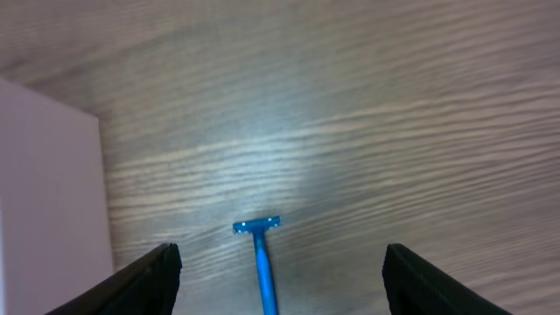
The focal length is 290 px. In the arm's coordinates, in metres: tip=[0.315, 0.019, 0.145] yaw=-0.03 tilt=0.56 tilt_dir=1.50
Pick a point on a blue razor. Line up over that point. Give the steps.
Blue razor: pixel (255, 227)
Going straight down, the gripper lands at: (273, 219)
Offset right in the image ≈ -0.015 m
Offset up in the image ≈ -0.006 m
Image right, in the arm's axes = (cos(yaw), sin(yaw)) = (cos(-0.03), sin(-0.03)) = (1.000, -0.030)
Image up, in the arm's axes = (-sin(yaw), cos(yaw)) = (0.030, 1.000)
Move = offset right × image right + offset up × image up = -0.015 × (1.000, -0.030) + (-0.006) × (0.030, 1.000) = (-0.015, -0.006) m
Goal = tip + move = (0.315, 0.019) + (-0.015, -0.006) = (0.300, 0.013) m
Distance to move = √((-0.015)² + (-0.006)²) = 0.016 m
Lined up to begin with (within 0.02 m)? 0.016 < 0.02, so yes
